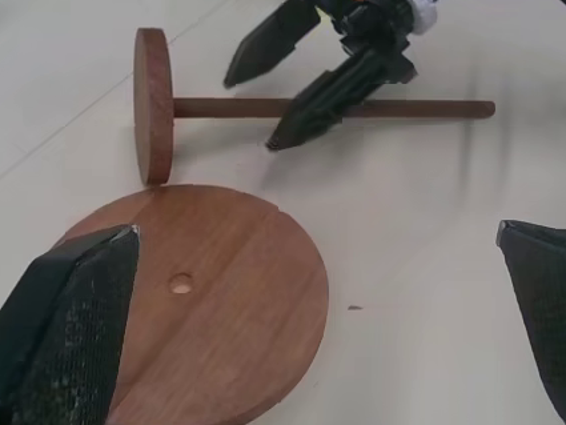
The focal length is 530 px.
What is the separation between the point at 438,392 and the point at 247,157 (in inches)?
7.09

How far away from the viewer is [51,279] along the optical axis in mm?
71

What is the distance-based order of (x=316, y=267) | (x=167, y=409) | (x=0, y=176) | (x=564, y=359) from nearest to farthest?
(x=564, y=359) → (x=167, y=409) → (x=316, y=267) → (x=0, y=176)

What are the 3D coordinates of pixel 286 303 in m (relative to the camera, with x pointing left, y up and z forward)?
(-0.002, -0.043, 0.250)

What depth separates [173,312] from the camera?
0.243 metres

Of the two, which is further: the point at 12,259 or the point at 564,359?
the point at 12,259

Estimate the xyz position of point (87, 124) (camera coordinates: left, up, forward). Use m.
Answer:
(0.134, 0.061, 0.359)

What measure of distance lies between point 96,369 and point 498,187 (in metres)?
0.303

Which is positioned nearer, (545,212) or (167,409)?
(167,409)

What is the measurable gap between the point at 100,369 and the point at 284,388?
0.155 m

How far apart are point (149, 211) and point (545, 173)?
0.249 metres

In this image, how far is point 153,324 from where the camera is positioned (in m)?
0.238

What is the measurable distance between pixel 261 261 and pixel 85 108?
0.644 feet

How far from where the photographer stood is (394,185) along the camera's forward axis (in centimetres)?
32.4

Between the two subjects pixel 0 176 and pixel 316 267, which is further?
pixel 0 176

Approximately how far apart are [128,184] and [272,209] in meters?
0.092

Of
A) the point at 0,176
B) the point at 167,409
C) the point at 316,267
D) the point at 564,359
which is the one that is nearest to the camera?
the point at 564,359

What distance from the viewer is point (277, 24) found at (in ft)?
1.070

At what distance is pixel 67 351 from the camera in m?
0.067

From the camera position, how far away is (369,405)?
22.5 centimetres

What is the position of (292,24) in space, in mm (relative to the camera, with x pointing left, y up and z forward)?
(-6, 118, 326)

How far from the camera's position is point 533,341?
9.0 cm

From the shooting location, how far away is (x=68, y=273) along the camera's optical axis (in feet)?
0.237
